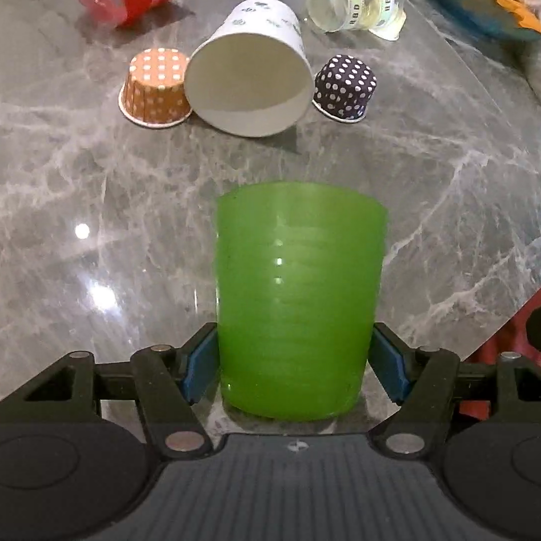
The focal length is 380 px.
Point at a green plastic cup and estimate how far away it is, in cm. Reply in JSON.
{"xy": [297, 306], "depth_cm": 12.0}
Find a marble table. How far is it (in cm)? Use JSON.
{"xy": [19, 171], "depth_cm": 15.9}
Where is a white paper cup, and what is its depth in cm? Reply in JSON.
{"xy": [252, 69], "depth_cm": 17.7}
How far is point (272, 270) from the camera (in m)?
0.120
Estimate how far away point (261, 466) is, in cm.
5.3
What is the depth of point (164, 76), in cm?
18.0
